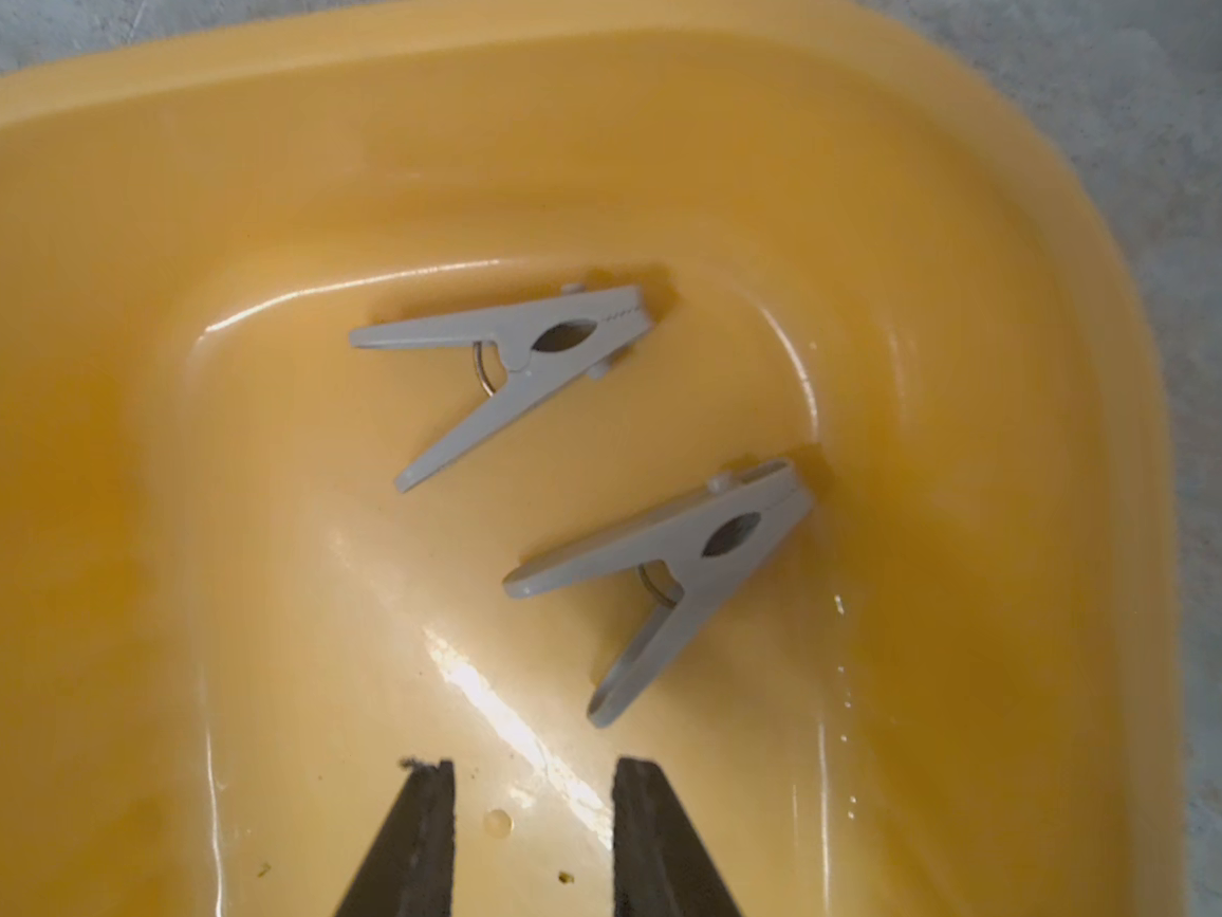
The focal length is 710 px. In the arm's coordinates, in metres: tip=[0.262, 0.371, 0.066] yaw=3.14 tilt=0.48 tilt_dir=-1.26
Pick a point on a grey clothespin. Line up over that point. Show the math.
Grey clothespin: at (715, 531)
Where the gripper would land: (575, 662)
Offset right in the picture ≈ 0.026 m
Offset up in the picture ≈ 0.026 m
Picture right, in the arm's axes = (cos(yaw), sin(yaw)) = (cos(3.14), sin(3.14)) = (-1.000, 0.002)
Picture up, in the arm's axes = (-sin(yaw), cos(yaw)) = (-0.002, -1.000)
Move = offset right × picture right + offset up × picture up = 0.026 × (-1.000, 0.002) + 0.026 × (-0.002, -1.000) = (-0.026, -0.026) m
Goal = tip + move = (0.262, 0.371) + (-0.026, -0.026) = (0.236, 0.345) m
Distance to move = √((-0.026)² + (-0.026)²) = 0.037 m
Lined up to begin with (within 0.02 m)? 0.037 ≥ 0.02, so no
